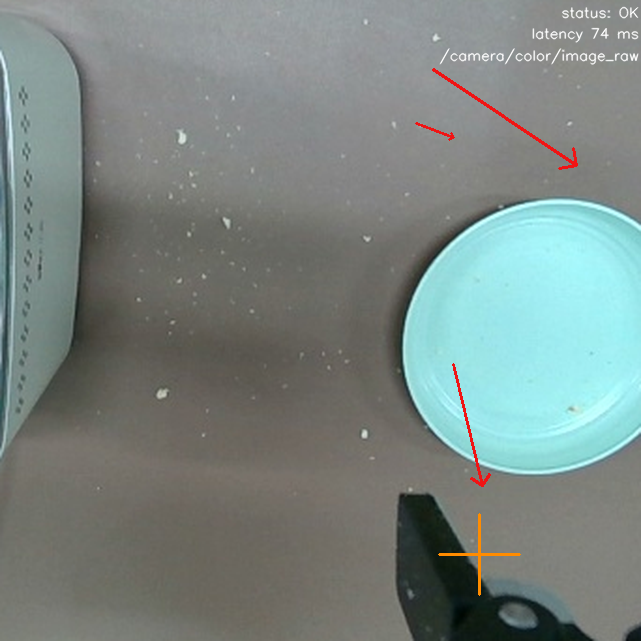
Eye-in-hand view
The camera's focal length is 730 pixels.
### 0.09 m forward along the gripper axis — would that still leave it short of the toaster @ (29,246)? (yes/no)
yes

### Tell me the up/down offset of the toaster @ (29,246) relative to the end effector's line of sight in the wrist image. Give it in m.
0.039 m up

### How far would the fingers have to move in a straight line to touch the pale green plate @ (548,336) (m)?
0.425 m

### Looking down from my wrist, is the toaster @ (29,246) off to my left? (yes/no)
yes

